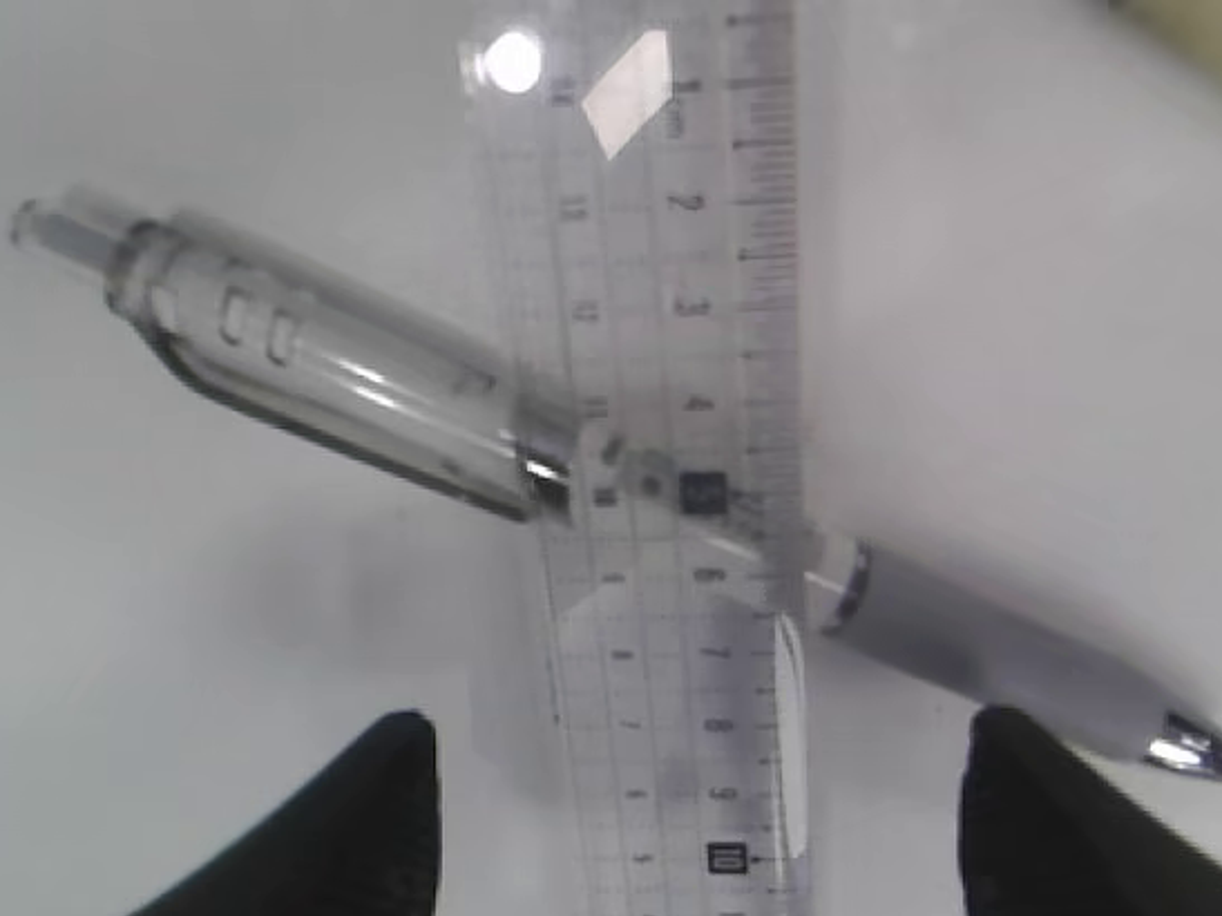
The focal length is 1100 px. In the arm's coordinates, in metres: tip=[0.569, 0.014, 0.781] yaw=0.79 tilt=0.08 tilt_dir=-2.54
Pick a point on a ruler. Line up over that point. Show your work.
Ruler: at (631, 121)
Spot straight below the gripper: (705, 754)
Offset right in the image ≈ -0.009 m
Offset up in the image ≈ 0.069 m
Image right, in the arm's axes = (cos(yaw), sin(yaw)) = (cos(0.79), sin(0.79)) = (0.704, 0.710)
Image up, in the arm's axes = (-sin(yaw), cos(yaw)) = (-0.710, 0.704)
Move = offset right × image right + offset up × image up = -0.009 × (0.704, 0.710) + 0.069 × (-0.710, 0.704) = (-0.055, 0.042) m
Goal = tip + move = (0.569, 0.014) + (-0.055, 0.042) = (0.514, 0.056) m
Length of the move = √((-0.055)² + 0.042²) = 0.069 m
Lined up already (within 0.02 m)? 0.069 ≥ 0.02, so no
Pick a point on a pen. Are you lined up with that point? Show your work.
Pen: at (255, 325)
Spot straight below the gripper: (705, 754)
Offset right in the image ≈ -0.046 m
Offset up in the image ≈ 0.049 m
Image right, in the arm's axes = (cos(yaw), sin(yaw)) = (cos(0.79), sin(0.79)) = (0.704, 0.710)
Image up, in the arm's axes = (-sin(yaw), cos(yaw)) = (-0.710, 0.704)
Move = offset right × image right + offset up × image up = -0.046 × (0.704, 0.710) + 0.049 × (-0.710, 0.704) = (-0.067, 0.002) m
Goal = tip + move = (0.569, 0.014) + (-0.067, 0.002) = (0.502, 0.016) m
Length of the move = √((-0.067)² + 0.002²) = 0.067 m
Lined up (within 0.02 m)? 0.067 ≥ 0.02, so no
